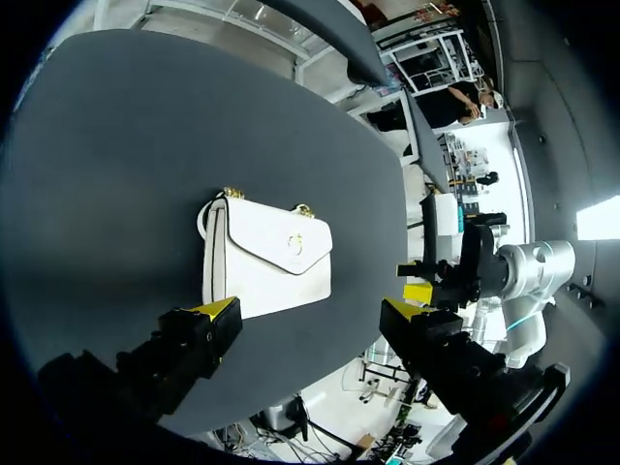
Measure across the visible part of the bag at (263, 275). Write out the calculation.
Real size ≈ 13.1 cm
Opposite edges: (262, 315), (266, 205)
Size in the image = √((266 − 262)² + (315 − 205)²) = 110 px
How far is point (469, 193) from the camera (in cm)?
387.9
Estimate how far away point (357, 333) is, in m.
0.495
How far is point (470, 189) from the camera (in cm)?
385.2
